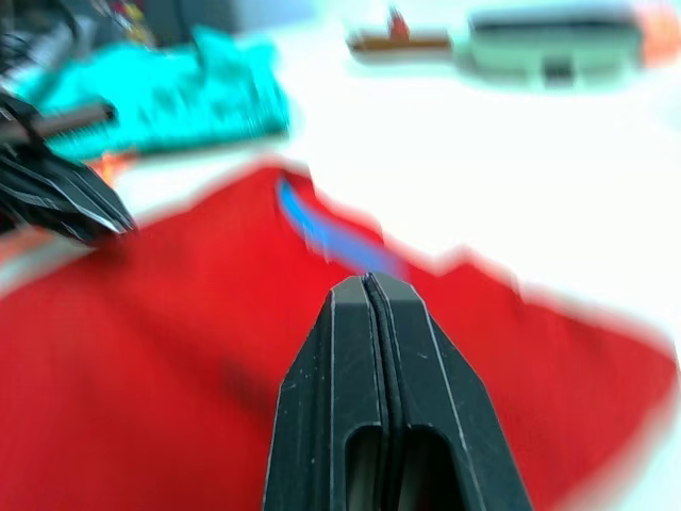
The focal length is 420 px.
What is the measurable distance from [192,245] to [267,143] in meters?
0.18

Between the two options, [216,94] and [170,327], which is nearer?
[170,327]

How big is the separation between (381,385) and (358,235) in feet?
0.57

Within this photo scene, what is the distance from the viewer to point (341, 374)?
0.201ft

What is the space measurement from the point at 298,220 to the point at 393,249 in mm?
59

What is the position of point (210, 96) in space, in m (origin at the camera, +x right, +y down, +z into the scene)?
(-0.128, -0.152, 0.407)

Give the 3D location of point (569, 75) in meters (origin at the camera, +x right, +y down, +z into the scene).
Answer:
(0.235, -0.183, 0.428)

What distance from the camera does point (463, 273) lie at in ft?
0.62

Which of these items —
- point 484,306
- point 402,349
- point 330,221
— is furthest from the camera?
point 330,221

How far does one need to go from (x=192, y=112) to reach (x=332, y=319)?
36.6 cm

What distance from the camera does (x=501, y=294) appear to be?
0.17 metres

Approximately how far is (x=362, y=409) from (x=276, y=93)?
39.0cm

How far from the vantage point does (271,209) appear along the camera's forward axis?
0.808 feet

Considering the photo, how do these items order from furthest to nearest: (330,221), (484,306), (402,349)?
(330,221) → (484,306) → (402,349)

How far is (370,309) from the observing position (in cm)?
7.4

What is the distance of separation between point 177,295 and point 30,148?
111 millimetres

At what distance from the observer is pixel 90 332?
7.04 inches

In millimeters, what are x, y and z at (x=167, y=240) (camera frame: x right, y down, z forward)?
(-92, -7, 220)

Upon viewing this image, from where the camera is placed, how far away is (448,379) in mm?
62

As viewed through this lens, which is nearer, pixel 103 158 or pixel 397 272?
pixel 397 272

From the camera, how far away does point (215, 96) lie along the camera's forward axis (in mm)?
406

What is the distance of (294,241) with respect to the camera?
0.742 feet
